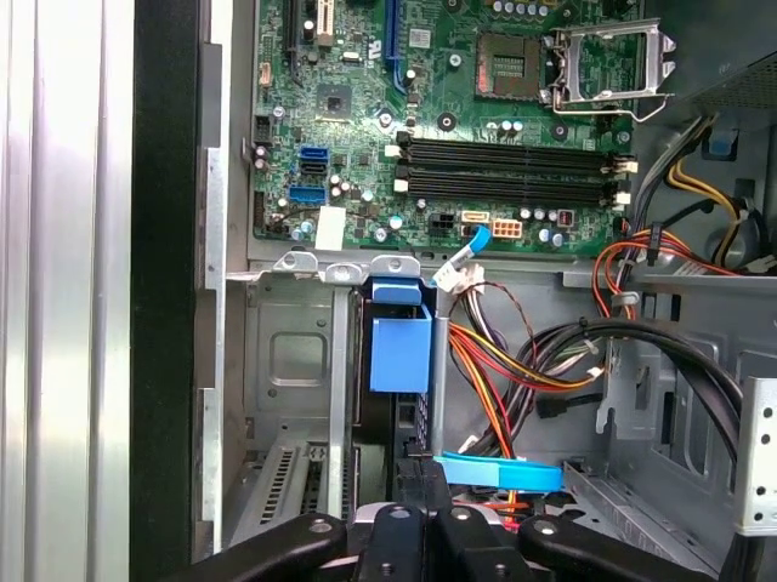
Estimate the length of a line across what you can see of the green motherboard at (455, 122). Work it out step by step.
True span ≈ 24.0 cm
Edge pixels: (254, 116), (631, 128)
Span in the image = sqrt((631 - 254)^2 + (128 - 116)^2) = 377 px
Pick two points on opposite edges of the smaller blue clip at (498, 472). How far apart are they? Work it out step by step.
True span ≈ 1.3 cm
Edge pixels: (496, 488), (500, 458)
Span in the image = sqrt((500 - 496)^2 + (488 - 458)^2) = 30 px
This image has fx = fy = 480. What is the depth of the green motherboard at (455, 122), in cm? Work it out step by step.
Distance = focal length * true span / span in the image = 480 * 24.0 / 377 = 30.6 cm
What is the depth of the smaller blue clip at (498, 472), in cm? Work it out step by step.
Distance = focal length * true span / span in the image = 480 * 1.3 / 30 = 20.8 cm
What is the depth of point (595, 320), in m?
0.278
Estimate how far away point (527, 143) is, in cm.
30.8
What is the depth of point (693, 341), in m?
0.249
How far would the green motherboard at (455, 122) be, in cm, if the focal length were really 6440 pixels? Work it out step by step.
Distance = focal length * true span / span in the image = 6440 * 24.0 / 377 = 410.0 cm
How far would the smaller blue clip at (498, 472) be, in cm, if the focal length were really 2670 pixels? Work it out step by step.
Distance = focal length * true span / span in the image = 2670 * 1.3 / 30 = 115.7 cm
